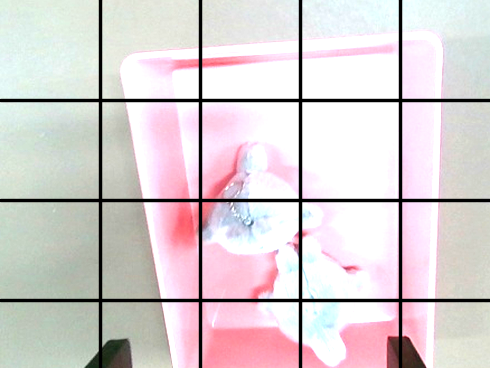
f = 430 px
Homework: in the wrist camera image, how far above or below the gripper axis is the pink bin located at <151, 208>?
Move 0.7 inches up.
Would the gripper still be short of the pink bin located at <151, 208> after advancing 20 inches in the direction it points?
no
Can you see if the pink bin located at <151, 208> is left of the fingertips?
yes
